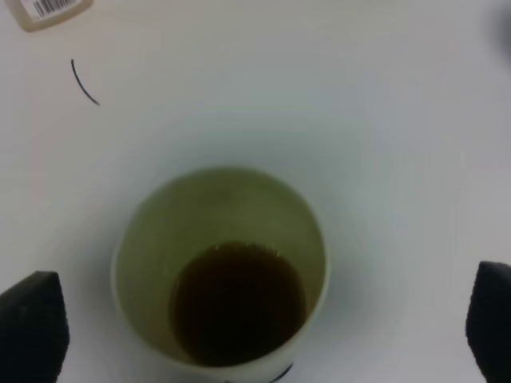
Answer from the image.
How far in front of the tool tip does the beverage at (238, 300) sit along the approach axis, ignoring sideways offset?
99 mm
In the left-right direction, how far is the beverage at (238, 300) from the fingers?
12 mm left
